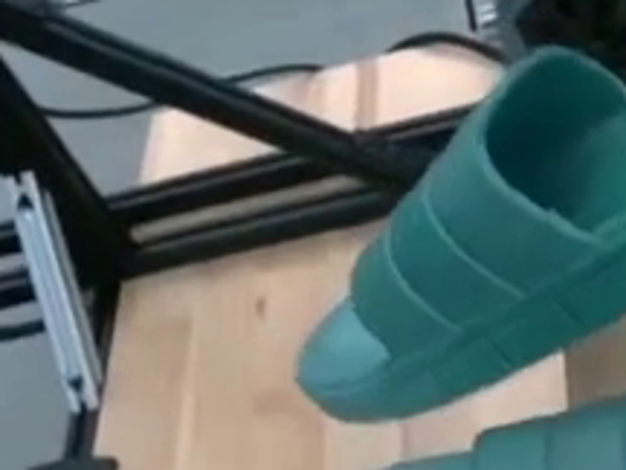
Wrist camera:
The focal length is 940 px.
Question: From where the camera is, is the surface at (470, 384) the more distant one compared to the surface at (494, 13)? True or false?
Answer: False.

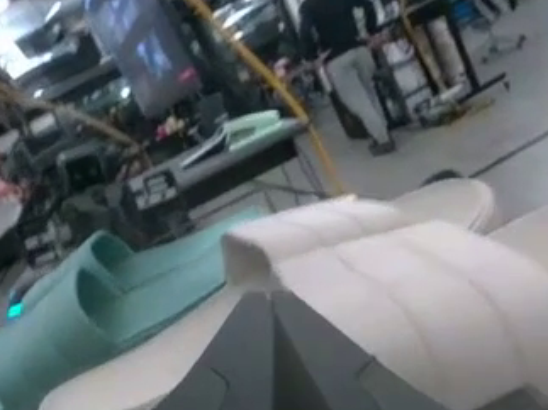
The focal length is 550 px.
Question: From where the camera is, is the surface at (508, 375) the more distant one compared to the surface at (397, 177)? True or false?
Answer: False.

